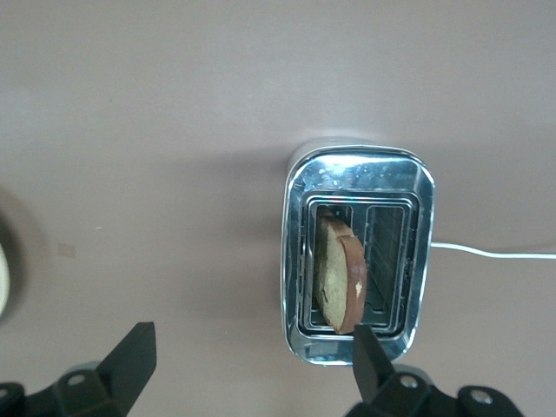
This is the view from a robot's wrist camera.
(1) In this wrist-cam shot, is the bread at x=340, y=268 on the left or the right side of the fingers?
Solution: Confirmed: right.
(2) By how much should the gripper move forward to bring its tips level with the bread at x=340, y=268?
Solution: The bread at x=340, y=268 is 0.153 metres ahead.
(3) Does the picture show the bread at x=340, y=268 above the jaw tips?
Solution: Yes.
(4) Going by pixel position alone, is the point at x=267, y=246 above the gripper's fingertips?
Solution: Yes.
